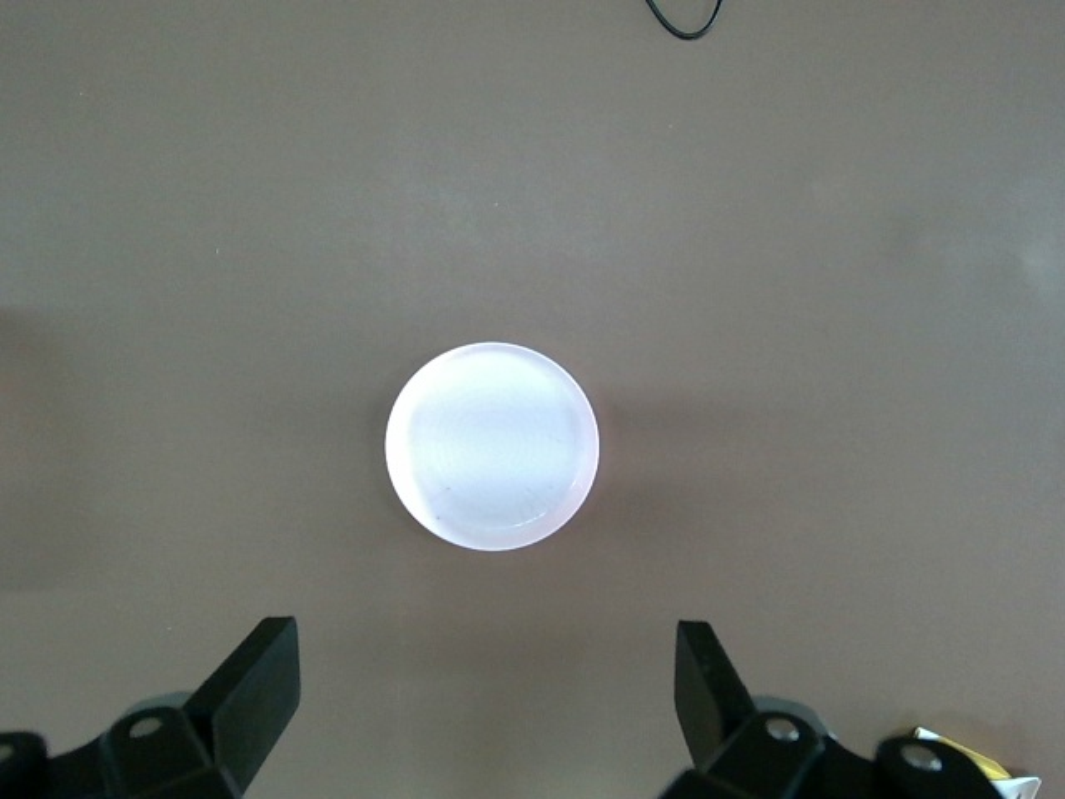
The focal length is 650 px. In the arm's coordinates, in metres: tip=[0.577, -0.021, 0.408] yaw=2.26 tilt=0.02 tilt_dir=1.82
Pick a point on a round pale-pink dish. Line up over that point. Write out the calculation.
Round pale-pink dish: pixel (491, 445)
Going straight down, the gripper lands at: (512, 413)
Offset right in the image ~ -0.019 m
Offset up in the image ~ -0.028 m
Image right, in the arm's axes = (cos(yaw), sin(yaw)) = (cos(2.26), sin(2.26)) = (-0.636, 0.772)
Image up, in the arm's axes = (-sin(yaw), cos(yaw)) = (-0.772, -0.636)
Move = offset right * image right + offset up * image up = -0.019 * (-0.636, 0.772) + (-0.028) * (-0.772, -0.636) = (0.034, 0.003) m
New position = tip + move = (0.577, -0.021) + (0.034, 0.003) = (0.611, -0.018) m
Distance to move = sqrt(0.034**2 + 0.003**2) = 0.034 m
Lined up to begin with (within 0.02 m)? 0.034 >= 0.02, so no
